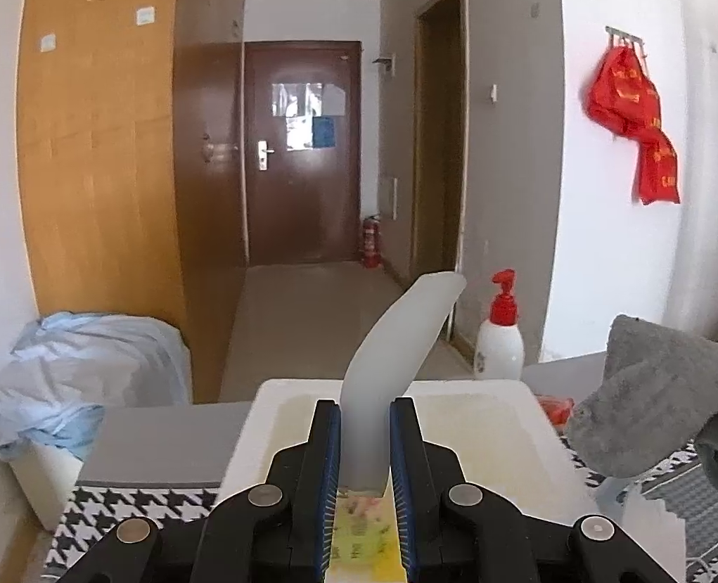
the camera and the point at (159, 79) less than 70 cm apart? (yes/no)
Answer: no
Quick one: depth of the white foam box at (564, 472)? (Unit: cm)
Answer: Approximately 19.0 cm.
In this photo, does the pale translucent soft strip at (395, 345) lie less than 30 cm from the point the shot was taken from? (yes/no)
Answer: yes
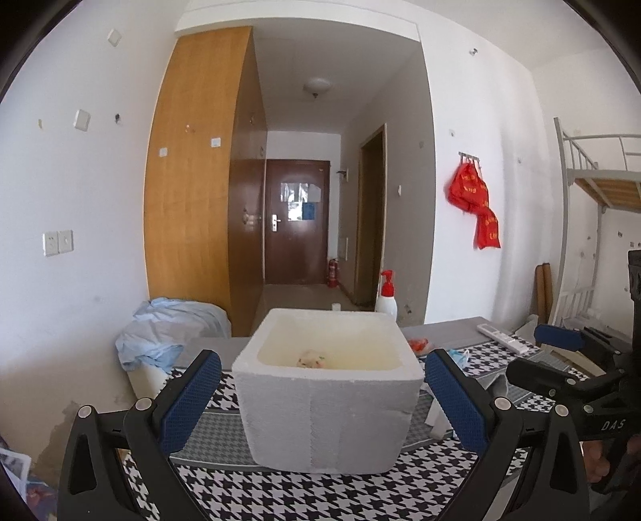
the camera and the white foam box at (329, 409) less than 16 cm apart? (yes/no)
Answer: no
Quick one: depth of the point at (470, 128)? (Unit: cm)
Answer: Approximately 130.9 cm.
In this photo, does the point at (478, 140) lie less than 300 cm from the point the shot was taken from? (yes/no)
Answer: yes
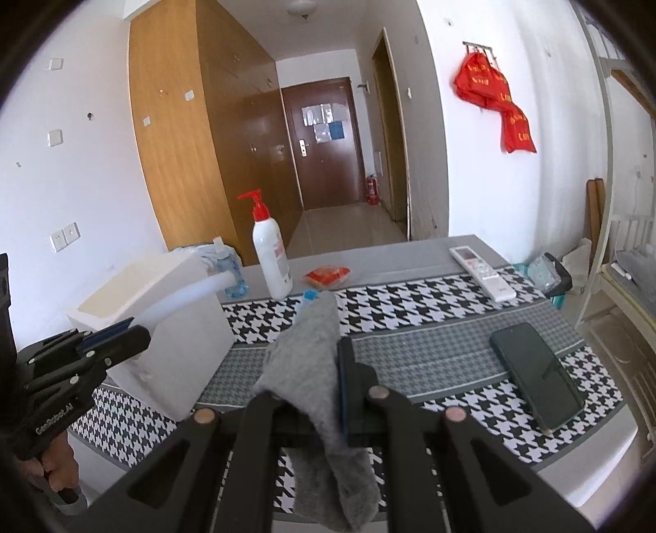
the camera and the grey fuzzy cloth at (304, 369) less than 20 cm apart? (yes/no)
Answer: yes
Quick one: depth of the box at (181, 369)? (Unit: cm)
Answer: Approximately 25.6 cm.
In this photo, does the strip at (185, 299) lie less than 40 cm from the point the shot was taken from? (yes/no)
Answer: yes
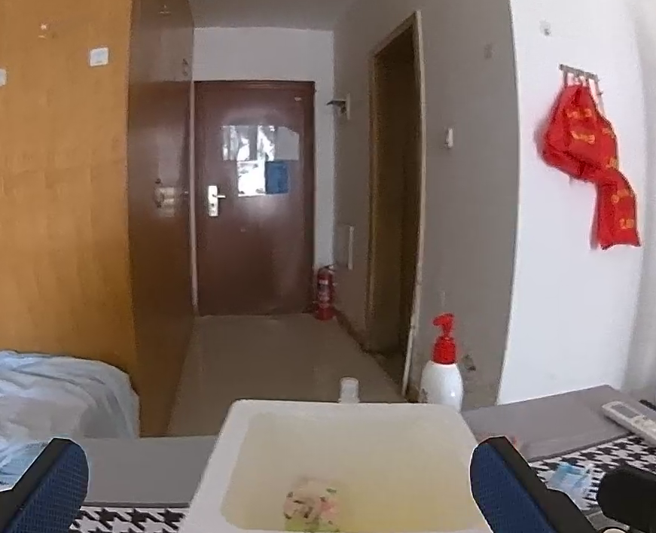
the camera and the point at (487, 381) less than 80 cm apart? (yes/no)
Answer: no
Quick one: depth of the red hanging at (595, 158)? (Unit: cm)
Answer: Approximately 138.1 cm.
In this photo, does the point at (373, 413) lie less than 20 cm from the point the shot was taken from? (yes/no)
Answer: no
